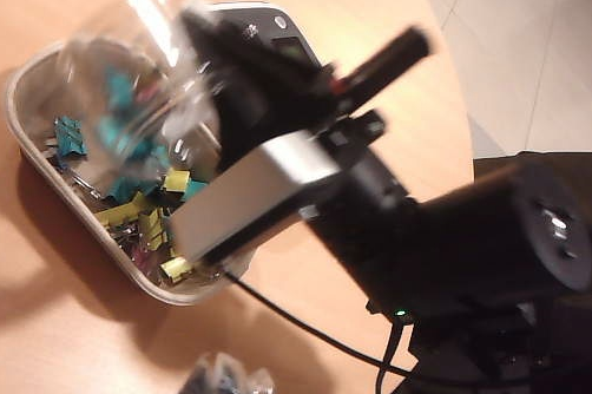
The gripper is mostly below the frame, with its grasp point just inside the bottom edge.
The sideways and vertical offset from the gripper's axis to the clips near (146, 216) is 6.9 cm left and 12.0 cm down.
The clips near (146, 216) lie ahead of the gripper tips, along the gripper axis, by 23.0 cm.
